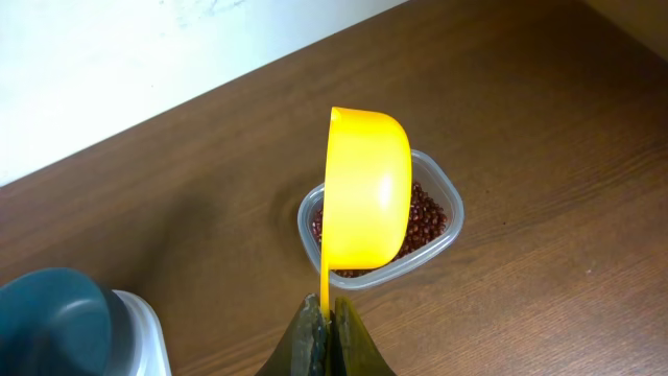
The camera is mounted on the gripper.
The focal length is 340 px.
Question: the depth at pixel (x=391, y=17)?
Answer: 0.575 m

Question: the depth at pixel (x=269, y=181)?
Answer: 0.467 m

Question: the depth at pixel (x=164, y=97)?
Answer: 0.535 m

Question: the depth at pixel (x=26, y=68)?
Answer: 0.420 m

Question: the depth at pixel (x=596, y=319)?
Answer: 0.337 m

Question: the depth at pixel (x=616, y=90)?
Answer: 0.447 m

